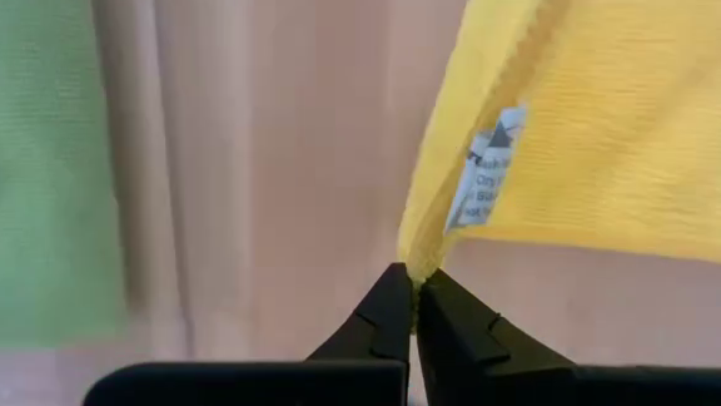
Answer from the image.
1. Which has the lower depth value, the spot at pixel (x=71, y=234) or the spot at pixel (x=526, y=150)?
spot at pixel (x=526, y=150)
2. For this image, determine the depth of the spot at pixel (x=434, y=13). Answer in centimeters. Just the number.
13.6
3. How far into the scene is the spot at pixel (x=202, y=295), counting from the camera (centimeters)? Just the number.
16.6
4. the depth at the spot at pixel (x=553, y=345) (centimeters)? Just the number.
14.3
5. How much is the distance from the spot at pixel (x=170, y=40) to the spot at pixel (x=104, y=236) (centimeters)? Just the number.
7.9
